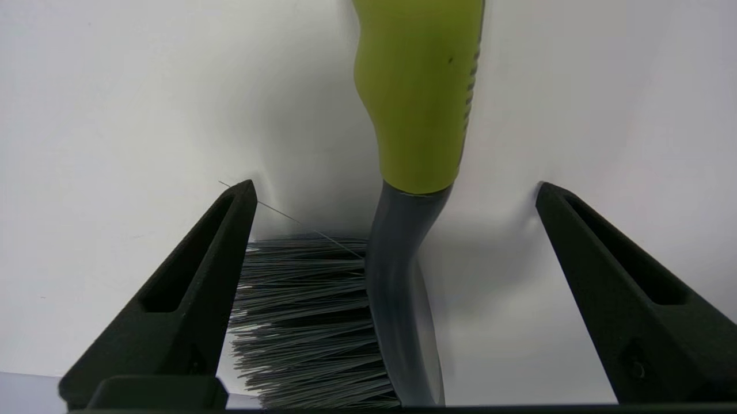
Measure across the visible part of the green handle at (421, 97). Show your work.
Real size ≈ 2.6 cm
Endpoints: (360, 97), (471, 97)
Apparent size = 471 − 360 = 111 px
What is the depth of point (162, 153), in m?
0.14
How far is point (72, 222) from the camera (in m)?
0.18
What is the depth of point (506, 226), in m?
0.14
